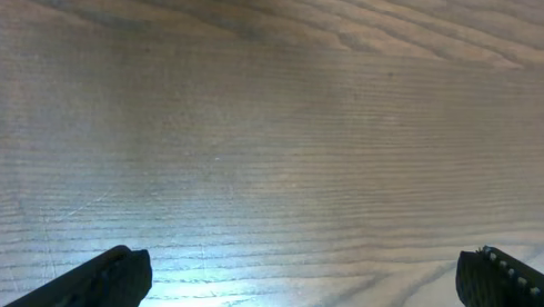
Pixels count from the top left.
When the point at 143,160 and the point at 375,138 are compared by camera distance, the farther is the point at 375,138.
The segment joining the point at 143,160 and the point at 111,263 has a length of 15.2 cm.
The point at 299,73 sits 26.4 cm from the camera.
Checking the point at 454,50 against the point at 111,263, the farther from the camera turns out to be the point at 454,50.
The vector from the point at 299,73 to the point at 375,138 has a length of 8.1 cm.
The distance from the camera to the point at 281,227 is 26.2 cm.
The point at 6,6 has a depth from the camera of 21.3 cm.
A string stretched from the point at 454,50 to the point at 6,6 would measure 32.6 cm.
